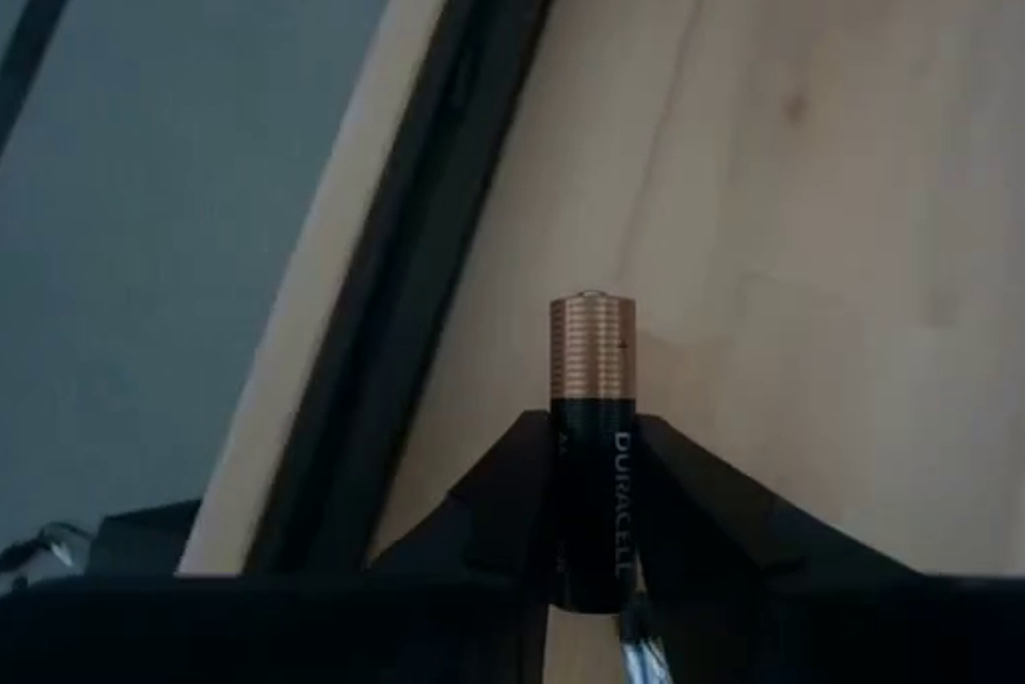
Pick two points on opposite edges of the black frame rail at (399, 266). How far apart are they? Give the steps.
Physical size ~ 2.3 cm
Edges: (356, 252), (454, 286)
Apparent size = sqrt((454 - 356)**2 + (286 - 252)**2) = 104 px
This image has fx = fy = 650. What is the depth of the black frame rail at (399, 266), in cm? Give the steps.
Depth = focal length * physical size / apparent size = 650 * 2.3 / 104 = 14.4 cm
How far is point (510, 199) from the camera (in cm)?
14.9
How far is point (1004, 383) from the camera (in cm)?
13.6
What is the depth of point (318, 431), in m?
0.126
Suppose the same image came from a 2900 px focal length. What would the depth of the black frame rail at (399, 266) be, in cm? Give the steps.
Depth = focal length * physical size / apparent size = 2900 * 2.3 / 104 = 64.1 cm
